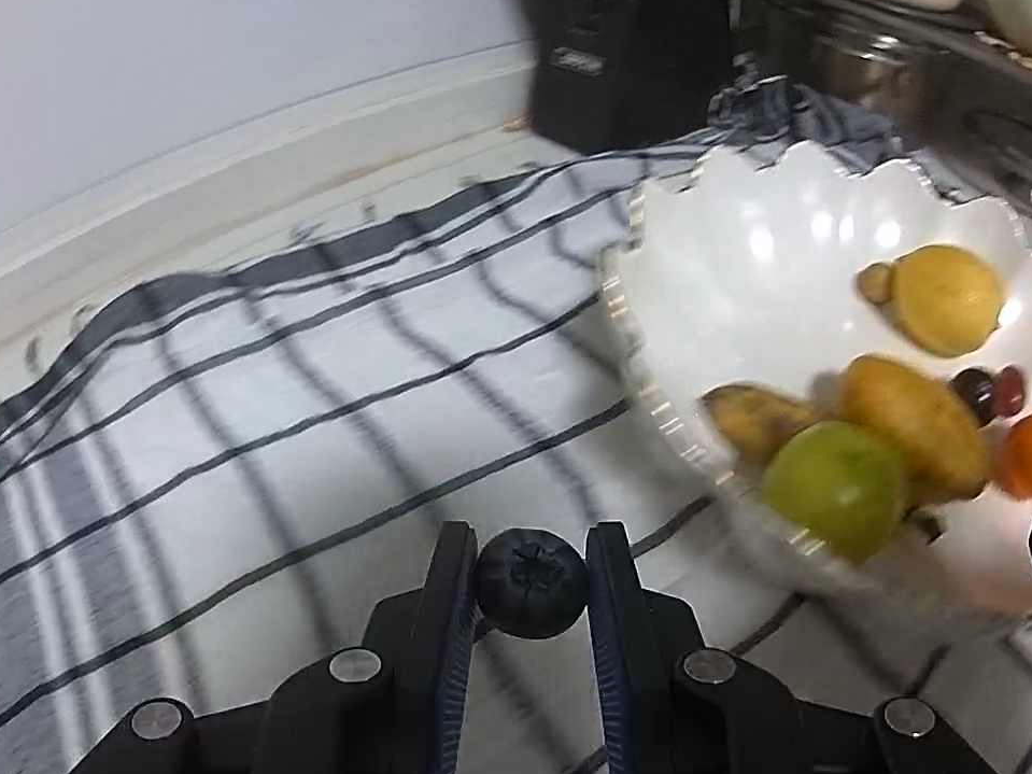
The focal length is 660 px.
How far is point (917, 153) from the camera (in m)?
0.518
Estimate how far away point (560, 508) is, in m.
0.252
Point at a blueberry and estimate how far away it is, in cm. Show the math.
Pixel: (528, 582)
Endpoints: (528, 639), (534, 528)
Span in pixels = √((534 - 528)² + (639 - 528)²) = 111 px
Actual span ≈ 2.2 cm
Depth = focal length × actual span / span in pixels = 660 × 2.2 / 111 = 13.1 cm
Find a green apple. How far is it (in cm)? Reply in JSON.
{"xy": [835, 489], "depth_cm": 18.8}
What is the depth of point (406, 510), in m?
0.251
